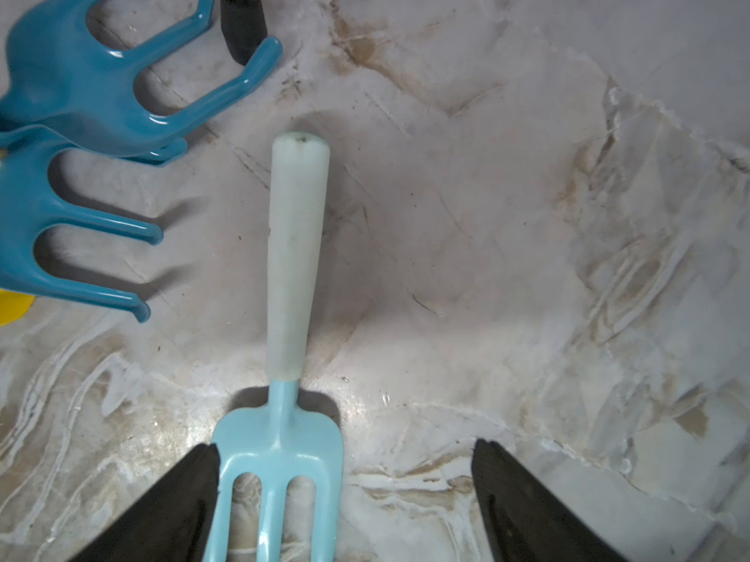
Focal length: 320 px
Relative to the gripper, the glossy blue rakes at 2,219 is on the left.
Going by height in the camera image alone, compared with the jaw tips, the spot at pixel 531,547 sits lower.
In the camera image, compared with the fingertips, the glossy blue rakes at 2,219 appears higher.
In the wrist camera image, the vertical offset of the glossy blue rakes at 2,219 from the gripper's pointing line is 2 inches up.
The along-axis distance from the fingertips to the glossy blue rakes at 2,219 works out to 3 inches.
